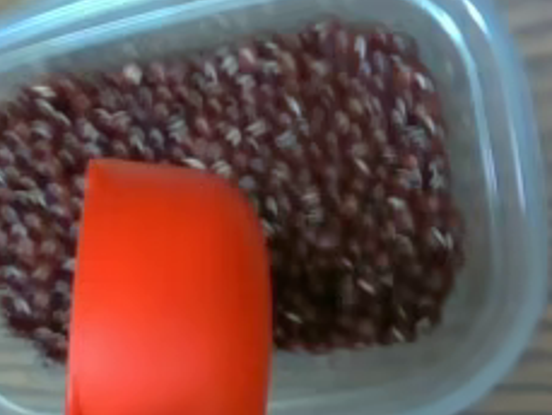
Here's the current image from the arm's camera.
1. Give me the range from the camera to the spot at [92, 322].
Approximately 10.9 centimeters.
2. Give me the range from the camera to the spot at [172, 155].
Approximately 22.9 centimeters.
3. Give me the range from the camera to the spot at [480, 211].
Approximately 21.6 centimeters.
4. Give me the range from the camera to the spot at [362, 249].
Approximately 22.3 centimeters.
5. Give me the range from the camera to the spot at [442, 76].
Approximately 21.1 centimeters.
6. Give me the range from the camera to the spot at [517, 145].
Approximately 18.2 centimeters.
